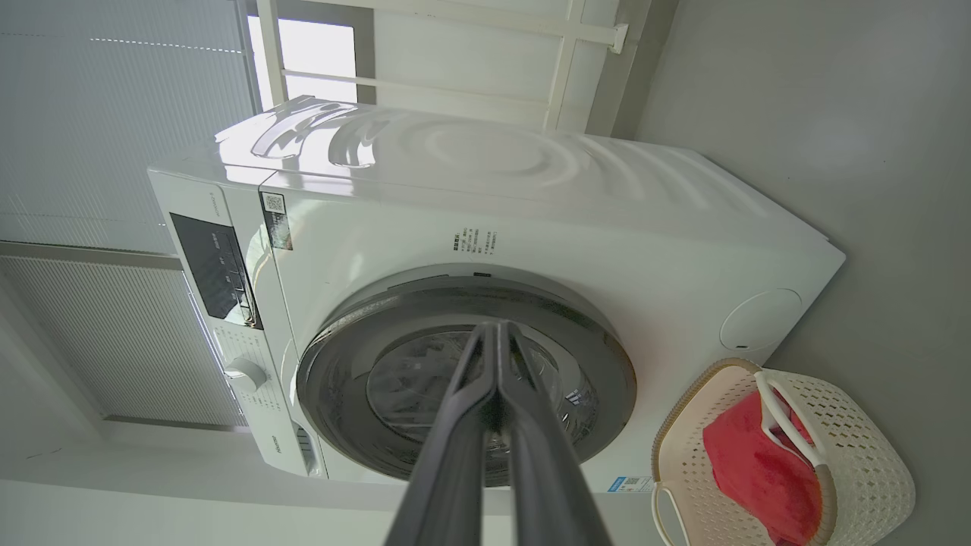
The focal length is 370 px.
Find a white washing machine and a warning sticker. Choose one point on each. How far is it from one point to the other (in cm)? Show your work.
White washing machine: at (379, 226), depth ≈ 39.5 cm
Warning sticker: at (274, 205), depth ≈ 38.6 cm
Difference across the image ≈ 10.9 cm
Depth difference = 39.5 − 38.6 = 0.9 cm
Total distance = √(difference across the image² + depth difference²) = √(10.9² + 0.9²) = 10.9 cm
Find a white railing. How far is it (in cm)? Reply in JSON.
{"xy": [574, 31], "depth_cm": 97.9}
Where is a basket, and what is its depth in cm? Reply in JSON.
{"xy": [854, 459], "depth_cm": 31.4}
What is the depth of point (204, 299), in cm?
47.6
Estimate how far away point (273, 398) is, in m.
0.58
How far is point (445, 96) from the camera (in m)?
1.12
